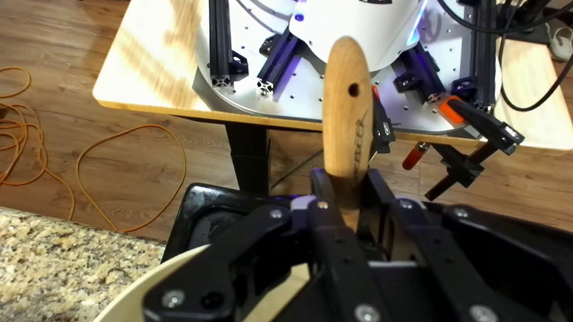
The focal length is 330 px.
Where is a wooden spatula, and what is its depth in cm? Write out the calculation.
Pixel: (347, 101)
Opposite edges: (322, 133), (371, 133)
Apparent span = 371 - 322 = 49 px
Real span ≈ 2.3 cm
Depth = focal length · real span / apparent span = 330 · 2.3 / 49 = 15.5 cm
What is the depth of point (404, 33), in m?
0.42
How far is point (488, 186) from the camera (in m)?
1.41
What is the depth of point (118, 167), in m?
1.37
